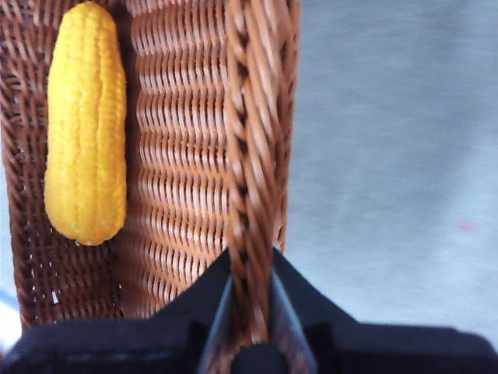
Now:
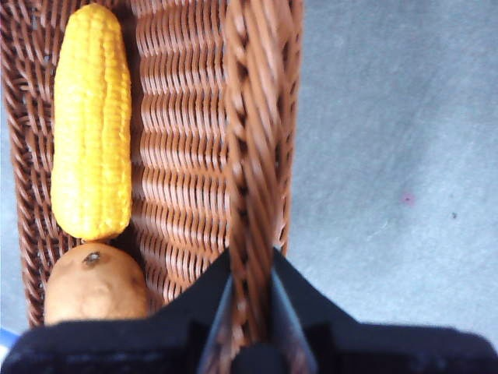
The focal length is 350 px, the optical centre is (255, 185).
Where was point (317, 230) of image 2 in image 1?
[364, 250]
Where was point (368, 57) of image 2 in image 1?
[430, 78]
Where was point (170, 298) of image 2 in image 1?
hidden
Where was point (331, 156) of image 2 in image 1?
[385, 176]
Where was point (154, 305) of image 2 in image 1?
hidden
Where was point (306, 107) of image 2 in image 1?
[362, 125]
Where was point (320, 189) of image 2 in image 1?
[370, 209]
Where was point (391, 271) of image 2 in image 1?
[439, 300]
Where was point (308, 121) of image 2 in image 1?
[363, 139]
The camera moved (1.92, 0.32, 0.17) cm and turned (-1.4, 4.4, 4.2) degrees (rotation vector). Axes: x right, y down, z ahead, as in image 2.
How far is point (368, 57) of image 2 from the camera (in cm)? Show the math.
In image 1: (430, 78)
Lens distortion: small
With the camera's turn undone = (430, 78) rotated by (1.4, -4.4, -4.2) degrees = (391, 61)
Parallax in x = 391 - 368 = 23 px
Pixels from centre = 391 - 255 = 136 px
Depth = (focal length × move right - pixels from centre × move ahead) / parallax = (350 × 1.92 - 136 × 0.17) / 23 = (672 - 23.12) / 23 = 648.88 / 23 = 28.2 cm
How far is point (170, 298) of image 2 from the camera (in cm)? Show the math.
In image 1: hidden, so can't triangulate
Depth ≈ 20.0 cm
